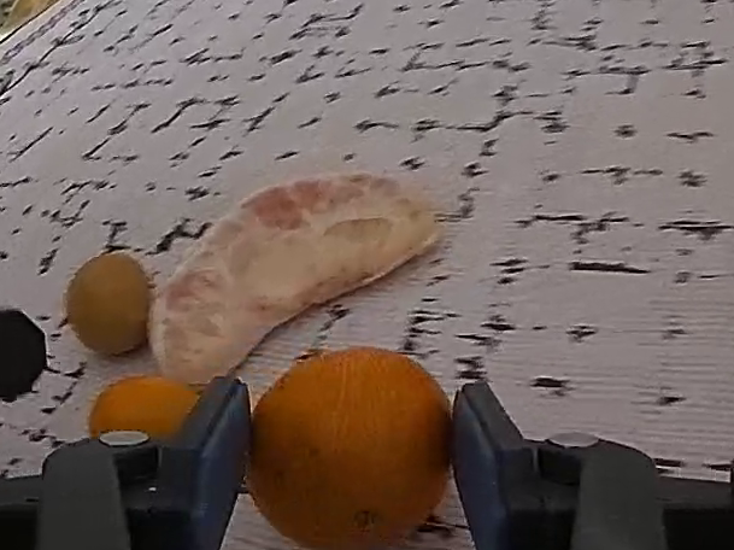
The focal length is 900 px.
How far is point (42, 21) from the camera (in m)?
0.518
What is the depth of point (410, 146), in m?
0.294
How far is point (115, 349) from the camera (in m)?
0.242
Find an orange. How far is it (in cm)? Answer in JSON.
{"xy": [353, 429], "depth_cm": 12.8}
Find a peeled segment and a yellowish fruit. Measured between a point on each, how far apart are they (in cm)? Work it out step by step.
Peeled segment: pixel (300, 244), depth ≈ 24.9 cm
Yellowish fruit: pixel (105, 304), depth ≈ 23.9 cm
Difference in the image plane ≈ 5.6 cm
Depth difference = 24.9 − 23.9 = 1.0 cm
Total distance = √(difference in the image plane² + depth difference²) = √(5.6² + 1.0²) = 5.7 cm
